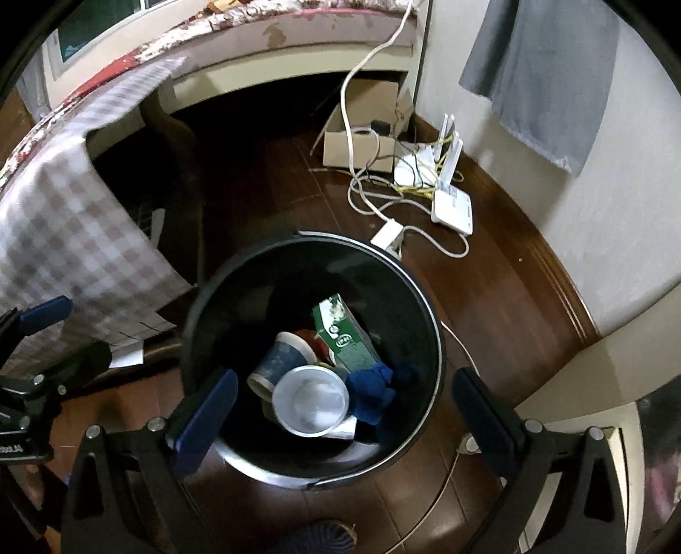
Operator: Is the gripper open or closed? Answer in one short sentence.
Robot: The gripper is open.
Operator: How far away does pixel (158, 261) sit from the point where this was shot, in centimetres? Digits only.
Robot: 19.9
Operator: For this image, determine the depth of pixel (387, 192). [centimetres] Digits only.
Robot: 64.6
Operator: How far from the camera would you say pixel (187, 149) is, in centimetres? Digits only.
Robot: 52.9
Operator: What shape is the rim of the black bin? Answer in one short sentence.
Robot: The rim of the bin is round.
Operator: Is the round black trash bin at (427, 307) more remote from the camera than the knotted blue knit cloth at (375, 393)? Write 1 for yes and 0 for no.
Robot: 0
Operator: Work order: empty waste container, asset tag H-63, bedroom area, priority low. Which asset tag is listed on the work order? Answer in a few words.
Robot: Asset tag H-63
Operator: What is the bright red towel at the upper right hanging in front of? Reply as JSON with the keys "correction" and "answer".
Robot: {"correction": "The towel at the upper right is grey, not bright red.", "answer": "a pale wall"}
